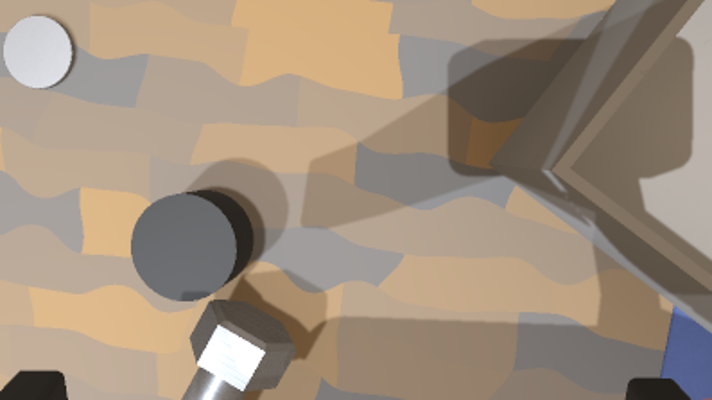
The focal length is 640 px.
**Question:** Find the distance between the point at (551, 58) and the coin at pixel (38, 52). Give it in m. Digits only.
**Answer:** 0.152

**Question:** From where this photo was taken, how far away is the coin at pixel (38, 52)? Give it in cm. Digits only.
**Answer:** 19.4

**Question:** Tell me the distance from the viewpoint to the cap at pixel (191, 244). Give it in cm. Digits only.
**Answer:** 17.5

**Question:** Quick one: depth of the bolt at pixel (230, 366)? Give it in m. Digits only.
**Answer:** 0.172

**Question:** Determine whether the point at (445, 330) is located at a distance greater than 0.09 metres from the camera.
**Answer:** Yes

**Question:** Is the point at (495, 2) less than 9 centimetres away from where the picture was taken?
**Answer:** No

